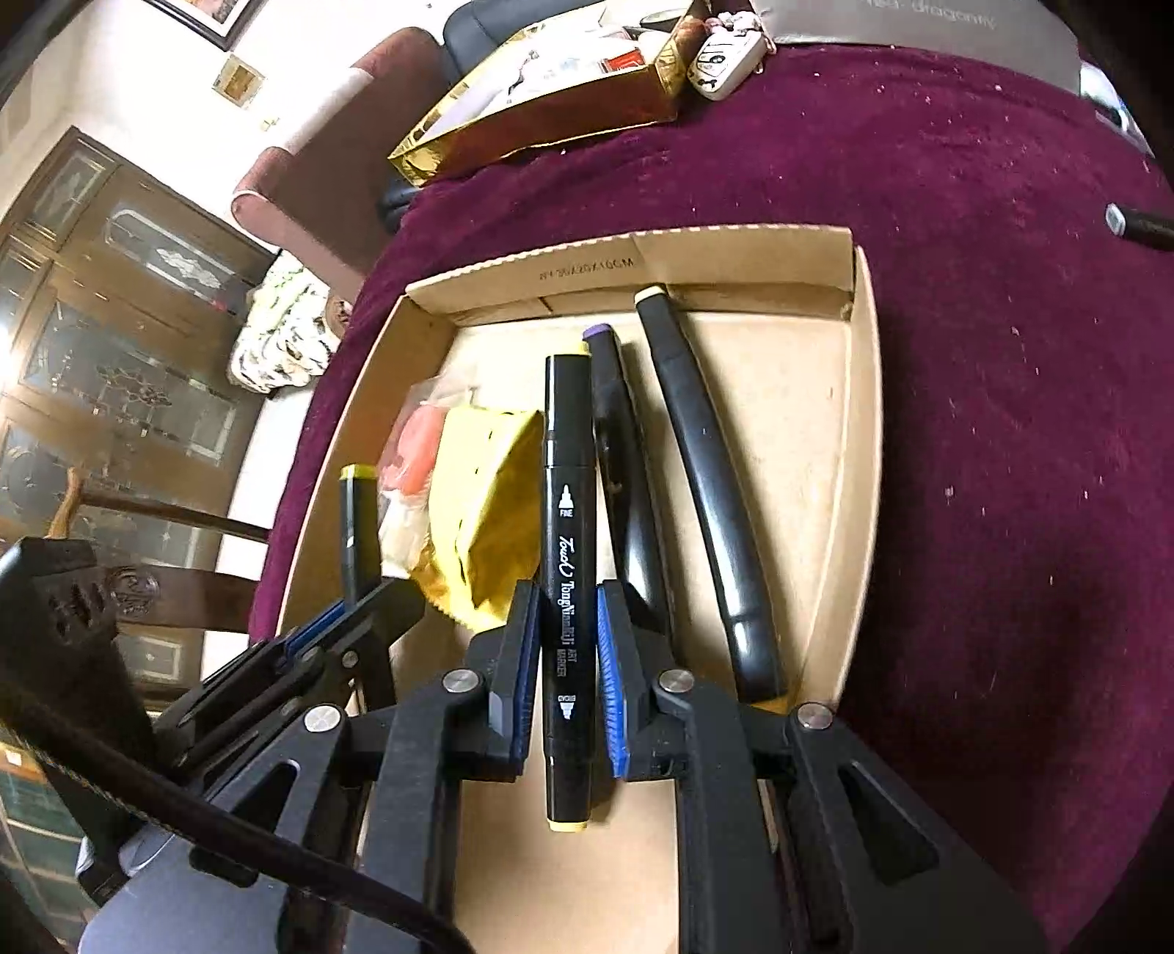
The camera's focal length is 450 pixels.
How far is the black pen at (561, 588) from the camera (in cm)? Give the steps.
Actual size ≈ 1.4 cm
Edges: (541, 588), (594, 588)
Apparent size = 594 − 541 = 53 px
Depth = focal length × actual size ÷ apparent size = 450 × 1.4 ÷ 53 = 11.9 cm
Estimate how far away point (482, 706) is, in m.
0.076
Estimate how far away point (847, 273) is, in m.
0.104
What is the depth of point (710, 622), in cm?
12.0
